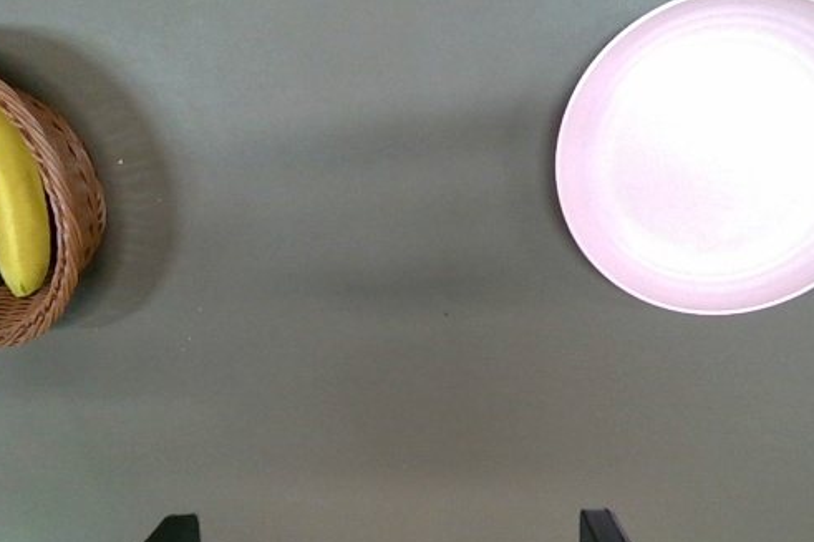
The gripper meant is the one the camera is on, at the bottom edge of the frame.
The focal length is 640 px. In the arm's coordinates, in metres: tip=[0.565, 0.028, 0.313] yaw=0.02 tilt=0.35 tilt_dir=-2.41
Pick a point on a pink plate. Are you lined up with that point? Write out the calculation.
Pink plate: pixel (736, 130)
Where the gripper would land: (531, 228)
Gap right in the image ≈ 0.124 m
Gap up in the image ≈ 0.071 m
Image right, in the arm's axes = (cos(yaw), sin(yaw)) = (cos(0.02), sin(0.02)) = (1.000, 0.020)
Image up, in the arm's axes = (-sin(yaw), cos(yaw)) = (-0.020, 1.000)
Move = gap right × image right + gap up × image up = 0.124 × (1.000, 0.020) + 0.071 × (-0.020, 1.000) = (0.123, 0.073) m
Goal = tip + move = (0.565, 0.028) + (0.123, 0.073) = (0.688, 0.101) m
Distance to move = √(0.123² + 0.073²) = 0.143 m
Lined up (within 0.02 m)? 0.143 ≥ 0.02, so no
